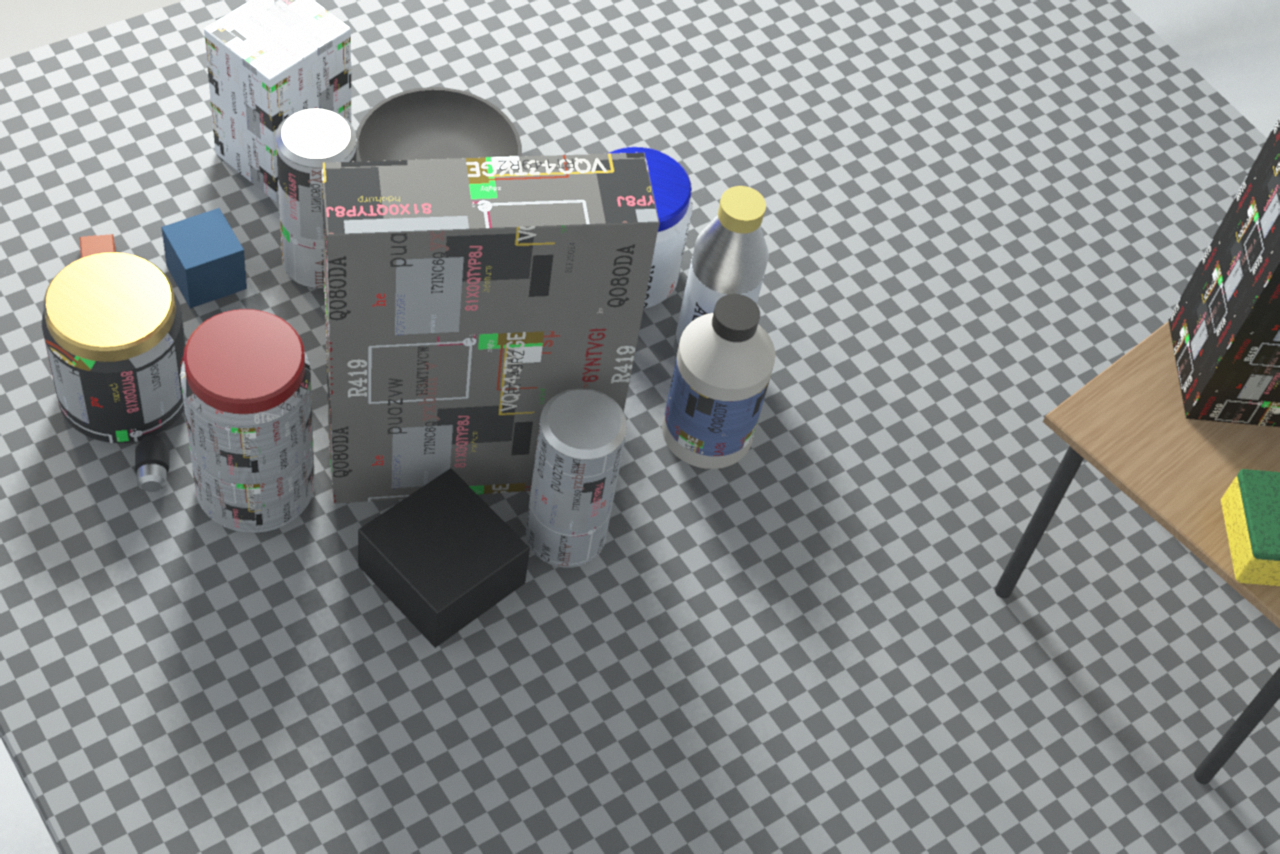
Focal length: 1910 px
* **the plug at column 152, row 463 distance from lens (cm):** 124
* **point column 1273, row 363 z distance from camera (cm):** 109
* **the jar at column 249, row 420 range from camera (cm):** 114
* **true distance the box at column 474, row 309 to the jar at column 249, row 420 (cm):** 15
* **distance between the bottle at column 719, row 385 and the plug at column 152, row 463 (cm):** 37
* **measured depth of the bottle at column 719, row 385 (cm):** 124
